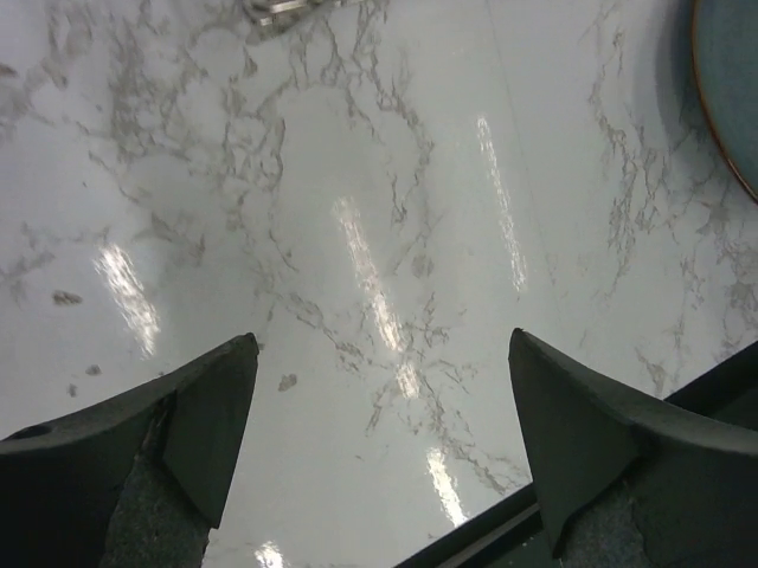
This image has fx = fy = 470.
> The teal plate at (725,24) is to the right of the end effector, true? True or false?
true
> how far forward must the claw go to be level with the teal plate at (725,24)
Estimated 22.2 cm.
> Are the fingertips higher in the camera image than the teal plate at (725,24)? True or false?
False.
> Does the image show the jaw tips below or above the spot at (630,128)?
The jaw tips appear below the spot at (630,128) in the image.
